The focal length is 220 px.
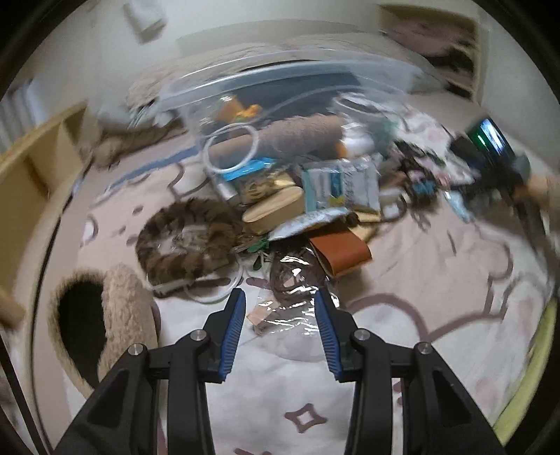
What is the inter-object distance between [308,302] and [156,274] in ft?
0.56

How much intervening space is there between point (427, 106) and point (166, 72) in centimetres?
102.2

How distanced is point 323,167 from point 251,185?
94mm

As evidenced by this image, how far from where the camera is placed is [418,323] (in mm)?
169

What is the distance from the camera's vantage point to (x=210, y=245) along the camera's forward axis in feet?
0.76

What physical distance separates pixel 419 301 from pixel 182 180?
0.43m

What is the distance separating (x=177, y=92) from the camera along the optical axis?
0.14 metres

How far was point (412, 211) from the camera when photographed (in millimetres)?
253

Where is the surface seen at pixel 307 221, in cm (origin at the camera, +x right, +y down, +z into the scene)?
(3.1, -1.9, 22.6)

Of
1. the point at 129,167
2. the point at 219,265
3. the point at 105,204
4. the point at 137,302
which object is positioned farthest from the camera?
the point at 129,167

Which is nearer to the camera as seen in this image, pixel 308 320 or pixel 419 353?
pixel 419 353

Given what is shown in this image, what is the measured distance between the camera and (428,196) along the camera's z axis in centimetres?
23.7

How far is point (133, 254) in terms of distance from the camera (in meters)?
0.28

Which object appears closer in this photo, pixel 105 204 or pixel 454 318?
pixel 454 318

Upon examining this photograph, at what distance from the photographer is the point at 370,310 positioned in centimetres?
19.1

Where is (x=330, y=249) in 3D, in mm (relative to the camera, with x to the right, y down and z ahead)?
(48, 8, 194)

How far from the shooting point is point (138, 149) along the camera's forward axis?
1.933ft
